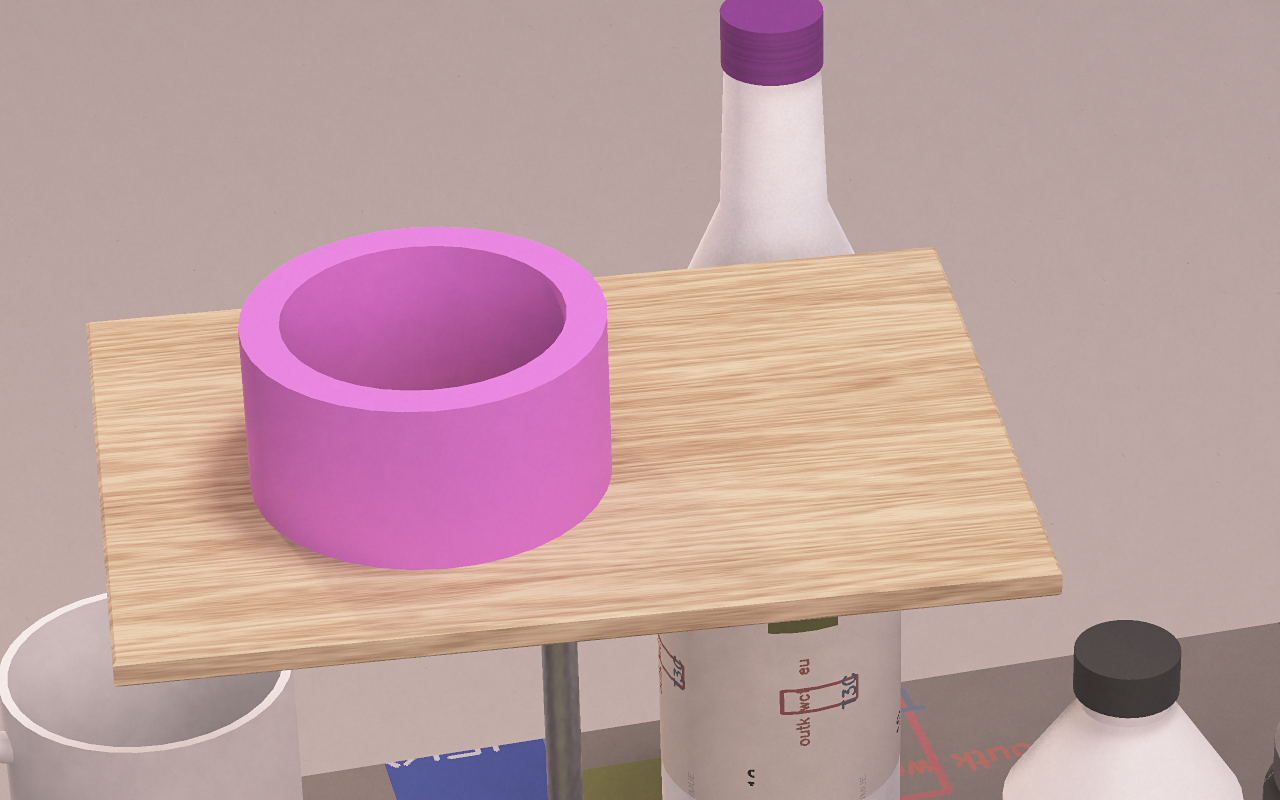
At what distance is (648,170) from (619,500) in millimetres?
2660

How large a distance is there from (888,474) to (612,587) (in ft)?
0.30

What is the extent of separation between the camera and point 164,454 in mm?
1307

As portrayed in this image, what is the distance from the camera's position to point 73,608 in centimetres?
152.3

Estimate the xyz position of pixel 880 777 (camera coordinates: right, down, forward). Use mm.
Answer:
(75, 118, 1511)

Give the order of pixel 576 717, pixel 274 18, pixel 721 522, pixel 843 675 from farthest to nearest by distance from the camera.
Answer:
pixel 274 18 > pixel 843 675 > pixel 576 717 > pixel 721 522

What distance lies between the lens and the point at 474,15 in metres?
4.18

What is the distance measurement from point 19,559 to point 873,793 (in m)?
2.01

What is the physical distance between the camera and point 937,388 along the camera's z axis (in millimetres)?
1326

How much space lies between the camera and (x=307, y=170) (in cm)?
394.7

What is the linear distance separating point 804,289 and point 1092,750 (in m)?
0.15

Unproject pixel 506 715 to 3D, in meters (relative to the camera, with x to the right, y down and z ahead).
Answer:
(-0.091, 0.214, 3.272)

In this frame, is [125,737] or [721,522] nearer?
[721,522]

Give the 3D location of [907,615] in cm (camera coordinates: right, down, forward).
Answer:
(18.7, 15.0, 336.4)

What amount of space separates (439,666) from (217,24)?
1021 millimetres

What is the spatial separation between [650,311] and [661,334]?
0.01 metres

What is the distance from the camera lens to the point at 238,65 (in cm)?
411.2

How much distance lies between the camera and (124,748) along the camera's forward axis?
4.780 feet

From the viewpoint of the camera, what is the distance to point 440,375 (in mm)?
1324

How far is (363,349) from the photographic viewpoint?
1.31 m

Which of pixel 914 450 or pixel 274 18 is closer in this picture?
pixel 914 450

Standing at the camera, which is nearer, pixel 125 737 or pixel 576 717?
pixel 576 717

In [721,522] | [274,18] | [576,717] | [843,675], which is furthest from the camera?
[274,18]
